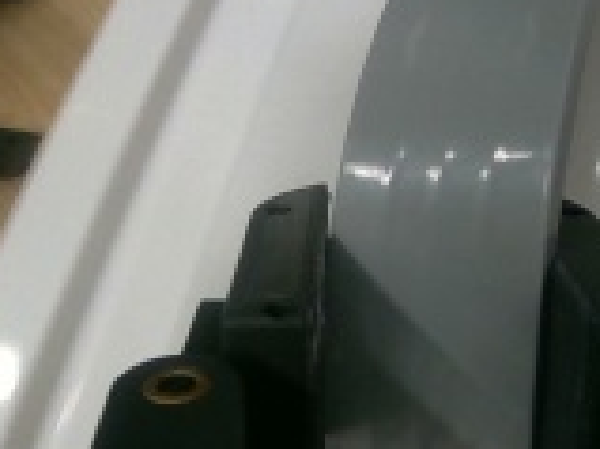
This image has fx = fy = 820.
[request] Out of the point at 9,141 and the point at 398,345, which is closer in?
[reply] The point at 398,345.
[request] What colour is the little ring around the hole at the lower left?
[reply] Brassy gold
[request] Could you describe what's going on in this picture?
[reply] A smooth, curved grey piece fills much of the right side, with bright spots of light reflecting off it. Black gripper parts sit on either side of it near the bottom, and a glossy white surface with a long groove lies behind. A bit of brown surface shows in the top left corner.
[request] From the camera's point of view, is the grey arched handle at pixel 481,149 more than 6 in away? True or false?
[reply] False.
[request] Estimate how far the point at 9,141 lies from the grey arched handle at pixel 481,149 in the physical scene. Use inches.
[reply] 9.8 in.
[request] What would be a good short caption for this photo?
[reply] Gripper around a curved grey part
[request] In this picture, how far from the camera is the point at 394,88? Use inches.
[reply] 3.6 in.
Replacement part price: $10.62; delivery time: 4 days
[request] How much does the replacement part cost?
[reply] The replacement part costs $10.62.
